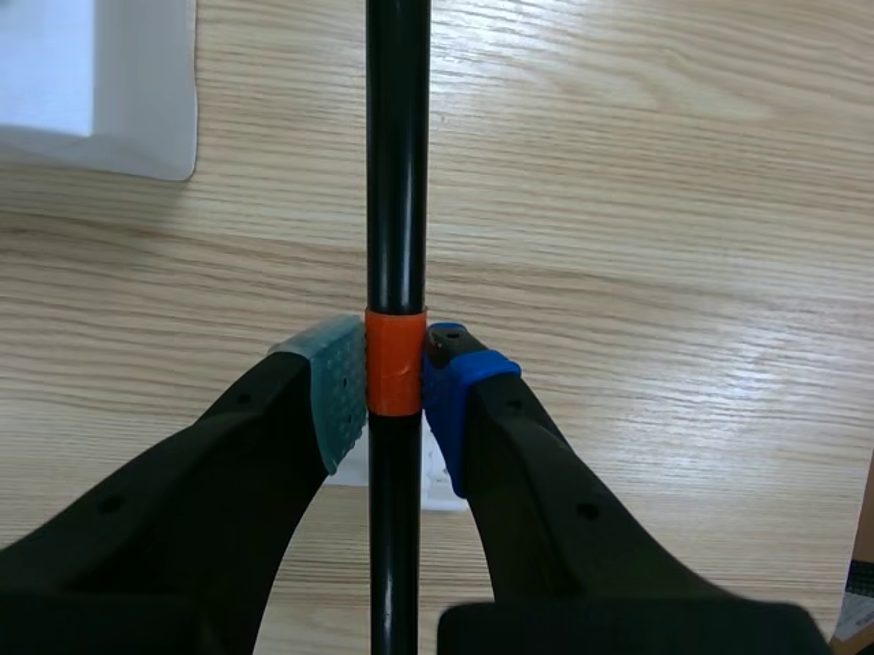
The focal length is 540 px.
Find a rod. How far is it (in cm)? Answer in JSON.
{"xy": [398, 164], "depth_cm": 10.6}
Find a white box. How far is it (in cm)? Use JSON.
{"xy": [96, 82], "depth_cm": 14.4}
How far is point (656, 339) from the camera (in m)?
0.255
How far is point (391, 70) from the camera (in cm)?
10.1
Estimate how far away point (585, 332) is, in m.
0.251
